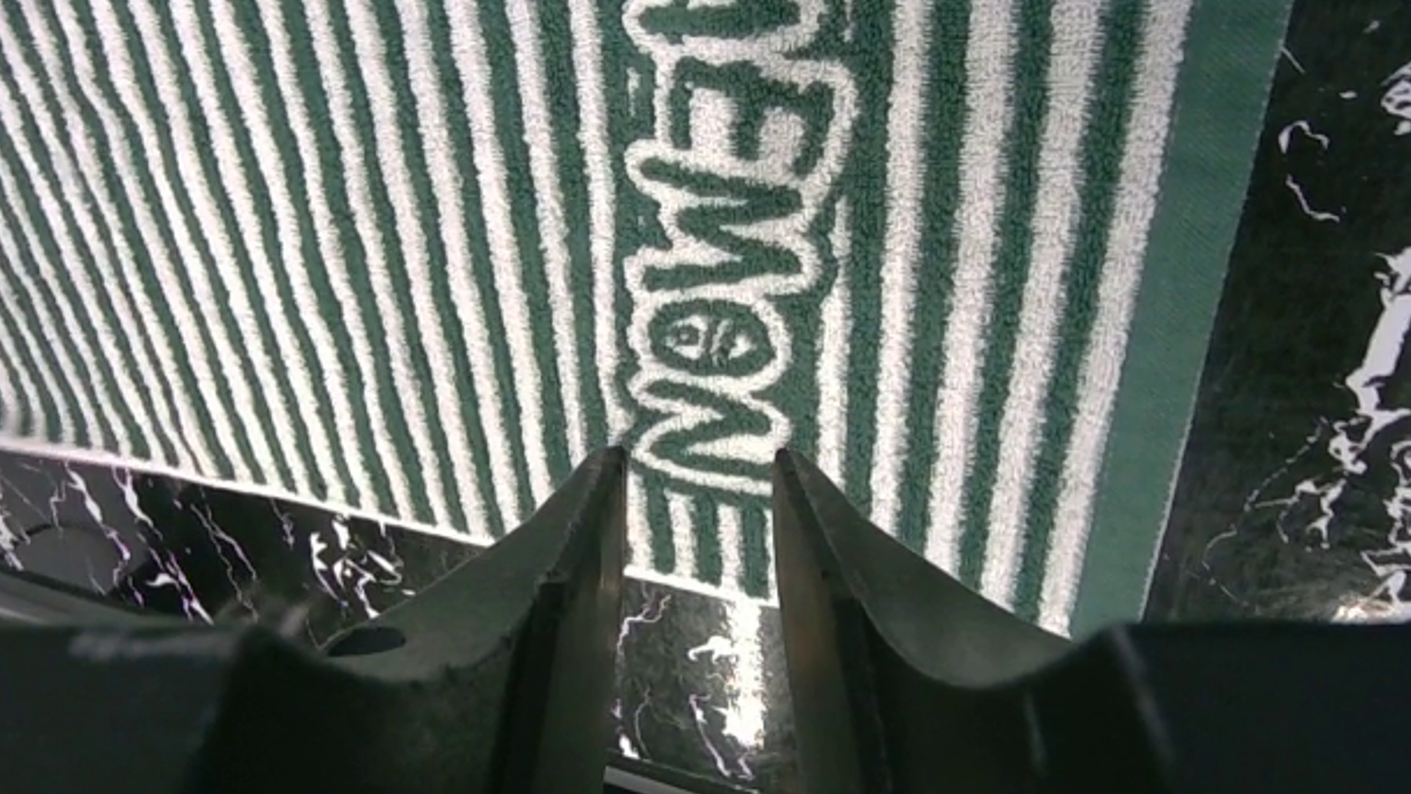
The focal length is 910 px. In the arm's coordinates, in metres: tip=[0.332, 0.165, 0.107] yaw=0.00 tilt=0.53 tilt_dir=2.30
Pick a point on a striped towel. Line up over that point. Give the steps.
Striped towel: at (432, 140)
Going straight down, the gripper lands at: (837, 261)
Gap right in the image ≈ -0.114 m
Gap up in the image ≈ 0.021 m
Image right, in the arm's axes = (cos(yaw), sin(yaw)) = (cos(0.00), sin(0.00)) = (1.000, 0.000)
Image up, in the arm's axes = (-sin(yaw), cos(yaw)) = (0.000, 1.000)
Move = gap right × image right + gap up × image up = -0.114 × (1.000, 0.000) + 0.021 × (0.000, 1.000) = (-0.114, 0.021) m
New position = tip + move = (0.332, 0.165) + (-0.114, 0.021) = (0.218, 0.186) m
Distance to move = √((-0.114)² + 0.021²) = 0.116 m
Lined up to begin with (within 0.02 m)? 0.116 ≥ 0.02, so no
